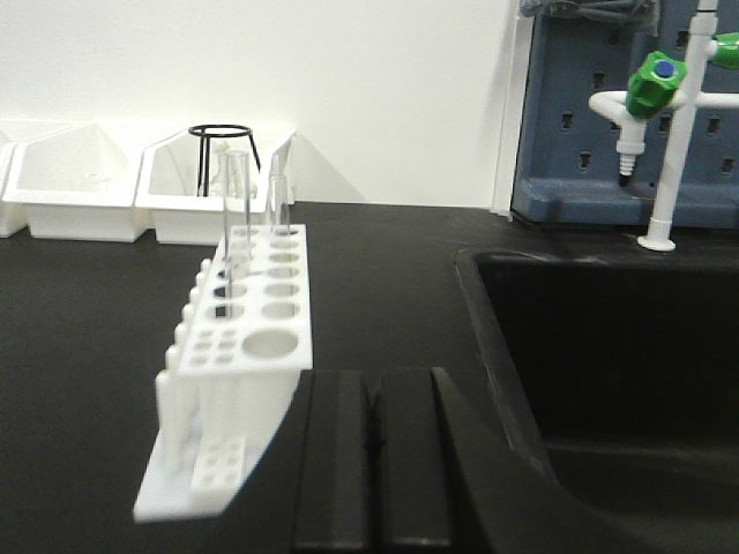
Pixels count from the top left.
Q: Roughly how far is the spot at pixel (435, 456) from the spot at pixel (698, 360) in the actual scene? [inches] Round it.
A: 30 in
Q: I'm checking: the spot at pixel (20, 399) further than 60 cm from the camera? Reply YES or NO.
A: NO
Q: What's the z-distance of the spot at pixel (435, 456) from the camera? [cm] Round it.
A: 9 cm
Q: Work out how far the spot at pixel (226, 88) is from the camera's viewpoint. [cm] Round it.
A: 85 cm
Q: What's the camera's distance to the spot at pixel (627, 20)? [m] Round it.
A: 0.72 m
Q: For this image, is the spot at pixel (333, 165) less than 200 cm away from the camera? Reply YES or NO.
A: YES
